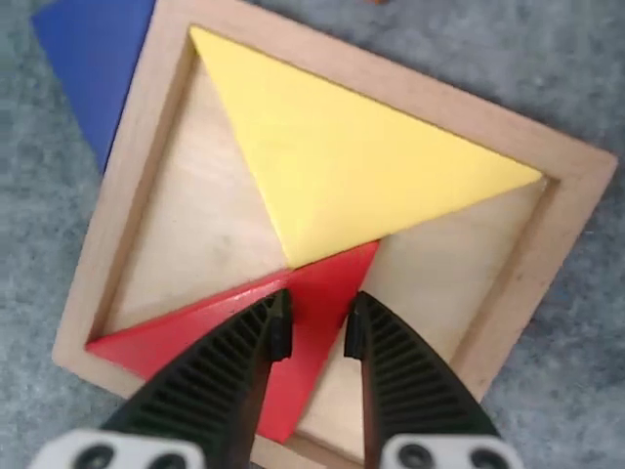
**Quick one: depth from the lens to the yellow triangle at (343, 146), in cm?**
about 12.2 centimetres

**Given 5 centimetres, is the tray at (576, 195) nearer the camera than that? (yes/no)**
no

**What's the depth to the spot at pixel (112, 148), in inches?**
about 5.1 inches

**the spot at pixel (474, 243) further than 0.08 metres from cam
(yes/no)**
yes

